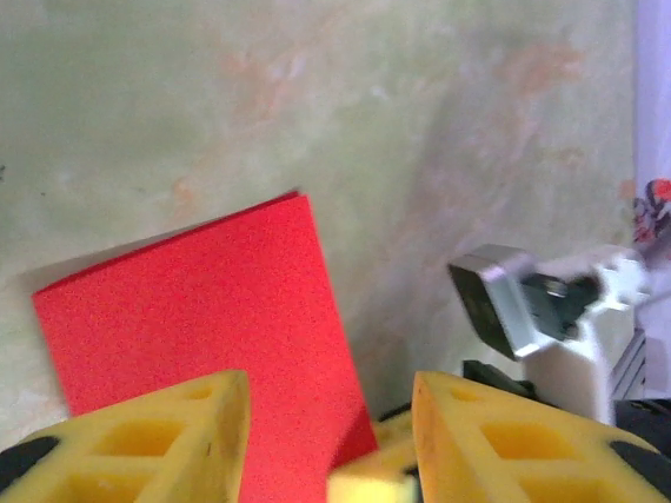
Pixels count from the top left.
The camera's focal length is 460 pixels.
the red paper @ <228, 296> lateral side - Left
axial distance tip to the red paper @ <228, 296> - 2.3 inches
